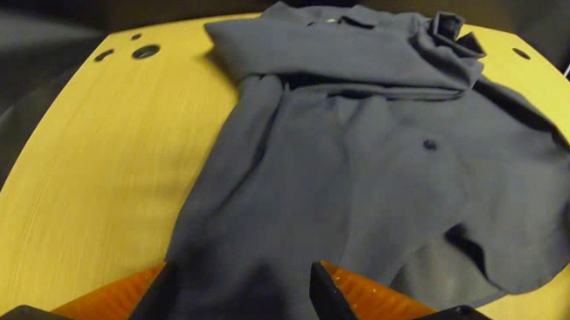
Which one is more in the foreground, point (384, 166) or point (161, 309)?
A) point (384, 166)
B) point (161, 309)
B
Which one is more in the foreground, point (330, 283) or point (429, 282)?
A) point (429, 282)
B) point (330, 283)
B
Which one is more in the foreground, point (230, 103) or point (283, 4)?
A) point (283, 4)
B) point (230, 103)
B
